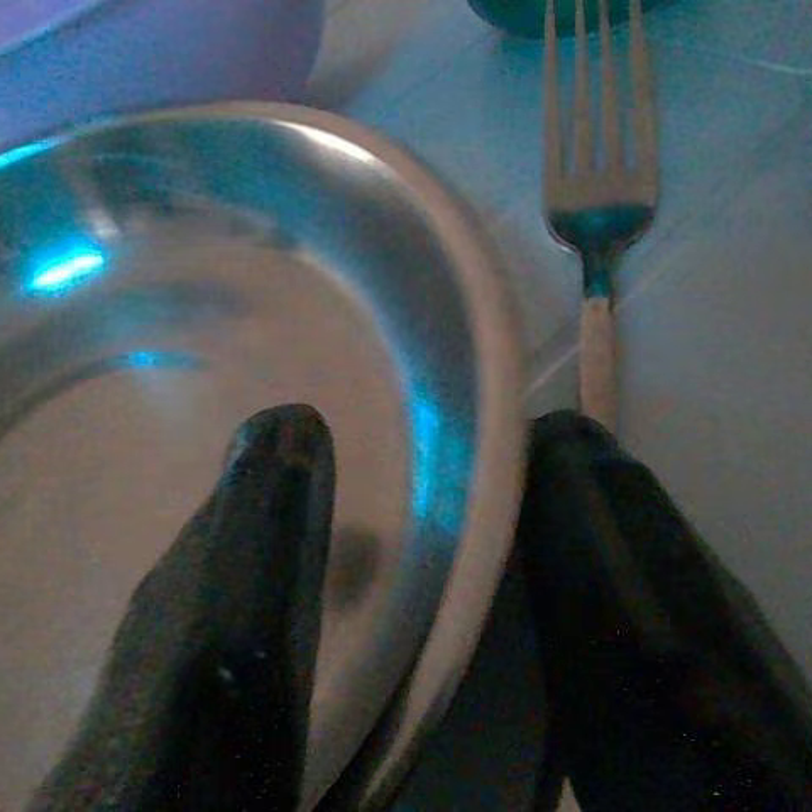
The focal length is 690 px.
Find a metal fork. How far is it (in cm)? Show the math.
Position in the image: (599, 190)
Edge pixels: (545, 215), (652, 215)
Apparent size = 652 - 545 = 107 px
True size ≈ 2.1 cm
Depth = focal length * true size / apparent size = 690 * 2.1 / 107 = 13.5 cm
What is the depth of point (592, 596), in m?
0.067
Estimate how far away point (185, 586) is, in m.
0.064
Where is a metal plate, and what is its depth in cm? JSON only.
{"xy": [61, 322], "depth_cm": 17.3}
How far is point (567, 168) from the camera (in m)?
0.151
